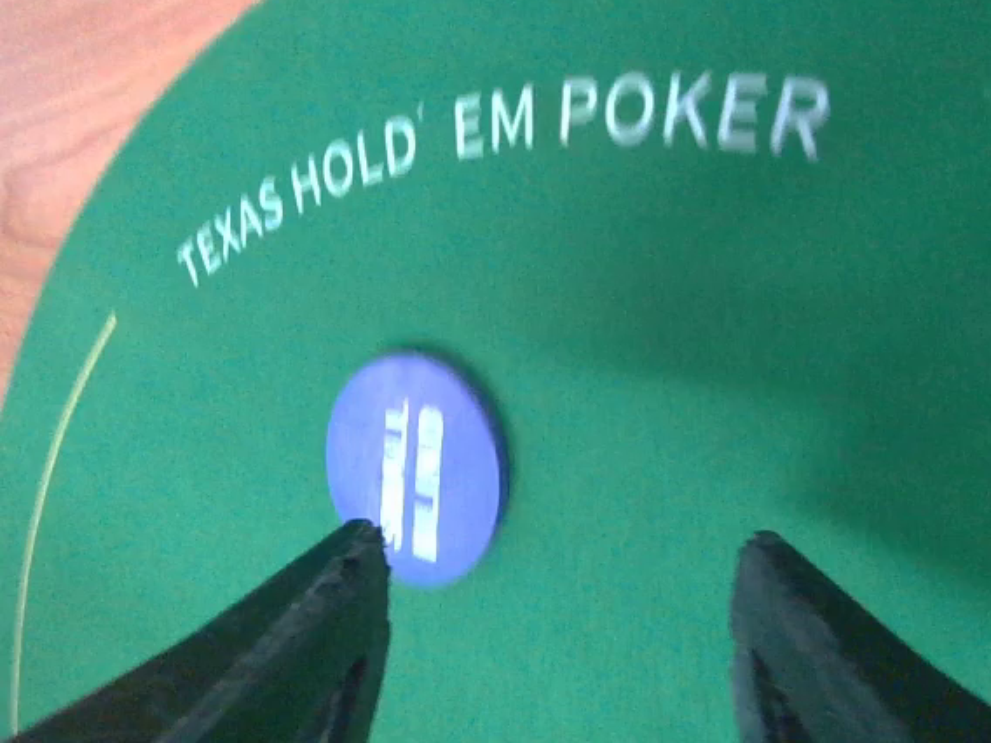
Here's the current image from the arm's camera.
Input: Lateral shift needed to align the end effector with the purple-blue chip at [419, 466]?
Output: That's 3.0 centimeters to the left.
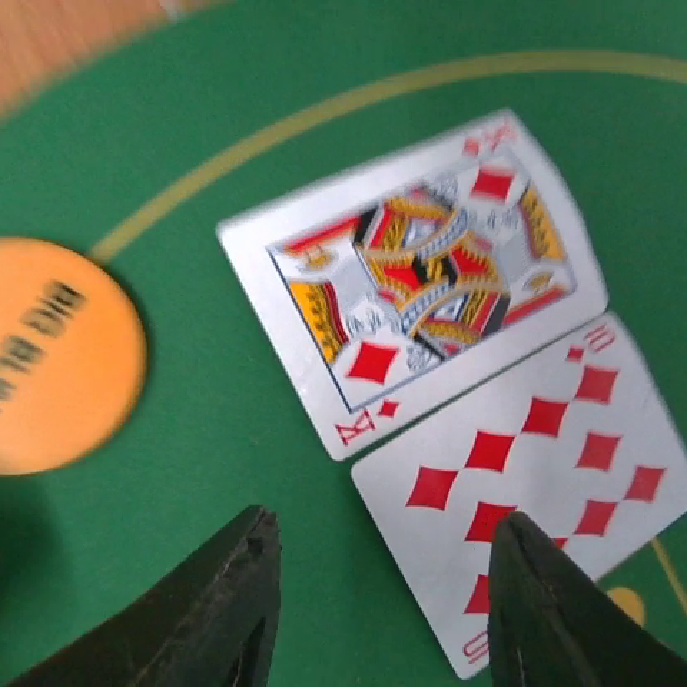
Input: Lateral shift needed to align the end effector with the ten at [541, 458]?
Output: That's 3.9 centimeters to the right.
